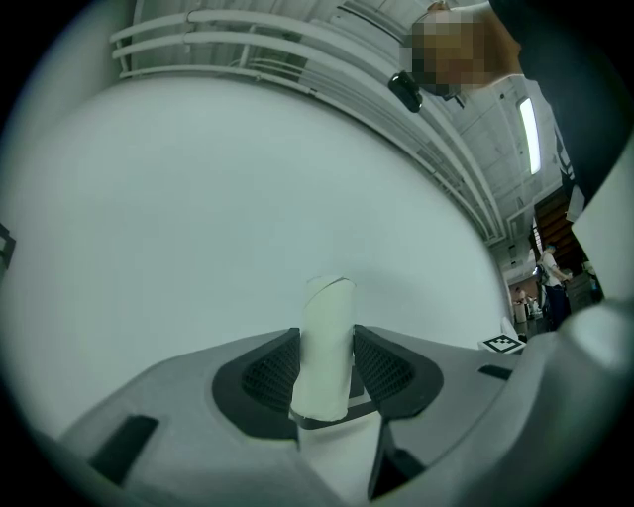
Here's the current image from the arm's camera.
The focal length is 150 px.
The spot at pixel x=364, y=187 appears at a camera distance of 55.2 centimeters.
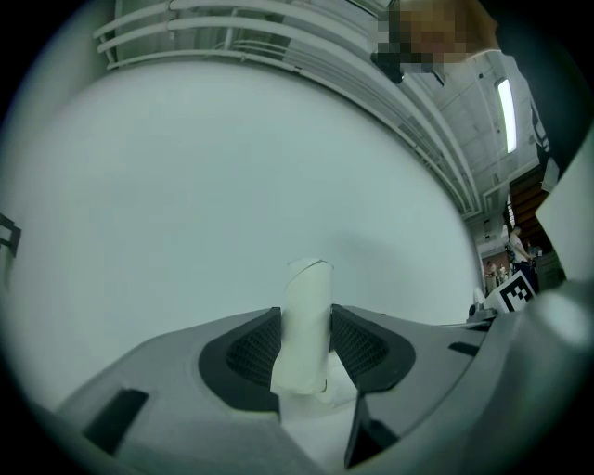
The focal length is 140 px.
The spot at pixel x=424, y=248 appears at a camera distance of 57.4 centimeters.
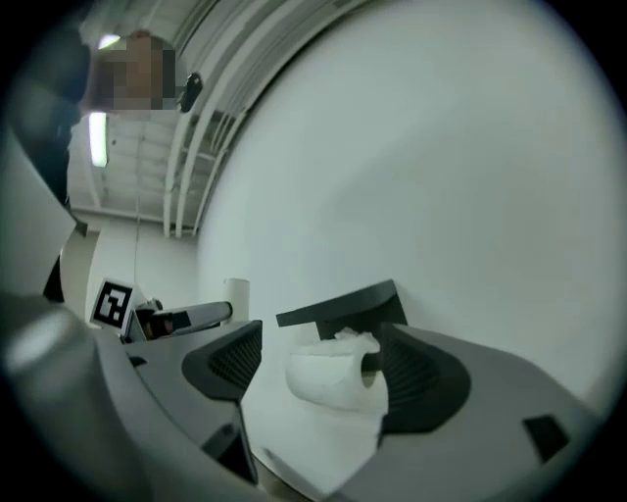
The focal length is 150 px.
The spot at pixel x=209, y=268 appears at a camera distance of 102.9 centimeters.
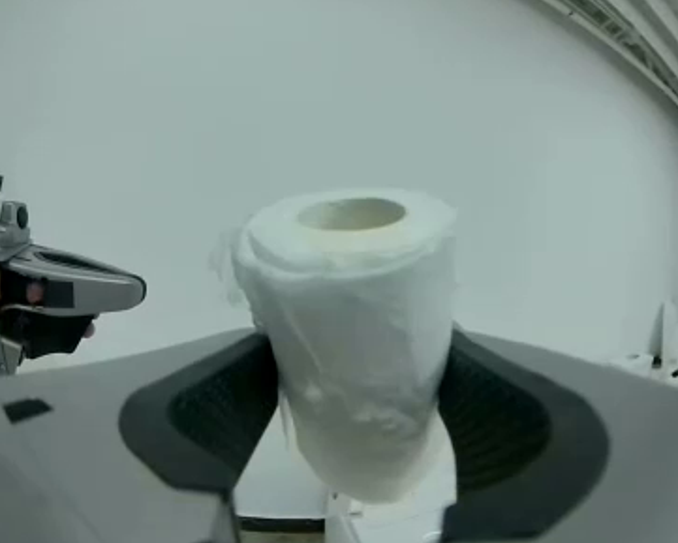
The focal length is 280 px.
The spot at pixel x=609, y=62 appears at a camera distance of 103.5 centimeters.
